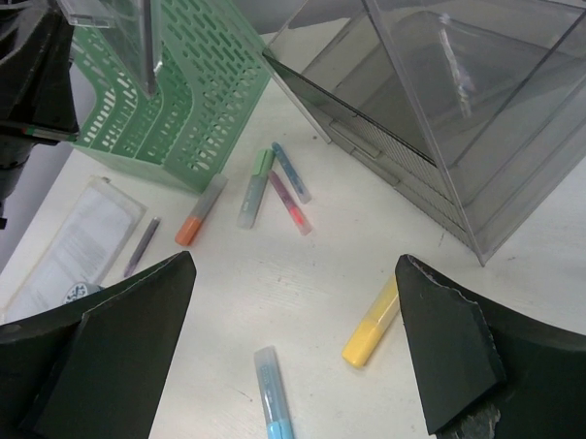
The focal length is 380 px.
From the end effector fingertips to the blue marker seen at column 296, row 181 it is 346mm.
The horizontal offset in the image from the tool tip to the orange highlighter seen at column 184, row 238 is 175mm left.
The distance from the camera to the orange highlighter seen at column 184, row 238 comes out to 540mm.
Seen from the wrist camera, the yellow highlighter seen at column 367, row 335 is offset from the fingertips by 58mm right.
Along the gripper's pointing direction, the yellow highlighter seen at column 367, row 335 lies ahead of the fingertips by 58mm.
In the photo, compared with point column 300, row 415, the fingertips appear higher.
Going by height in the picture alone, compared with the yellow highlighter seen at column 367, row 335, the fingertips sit higher.
